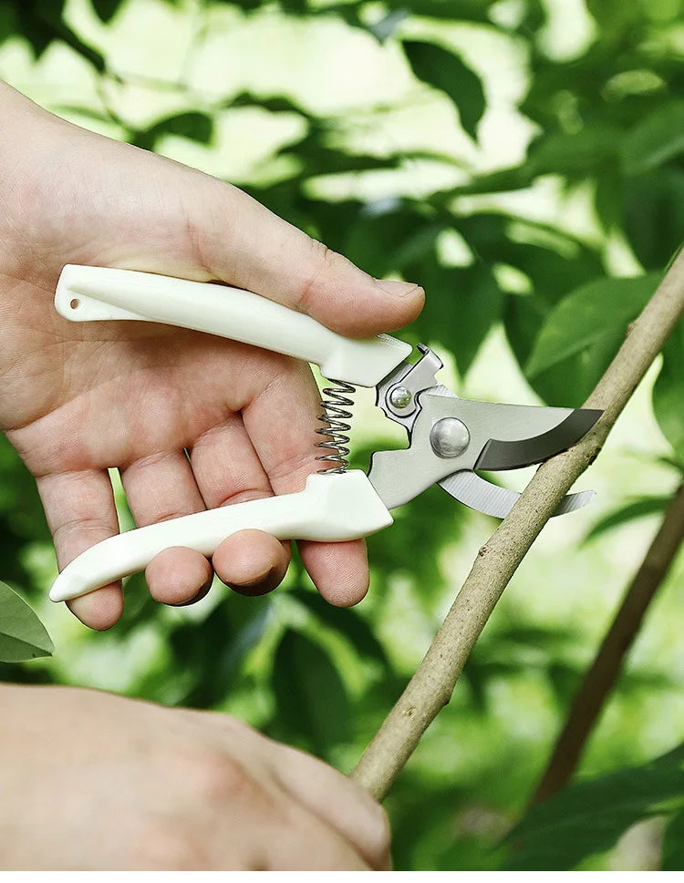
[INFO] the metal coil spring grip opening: 0.011m.
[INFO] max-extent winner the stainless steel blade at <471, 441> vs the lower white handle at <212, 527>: The lower white handle.
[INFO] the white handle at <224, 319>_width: 0.015m.
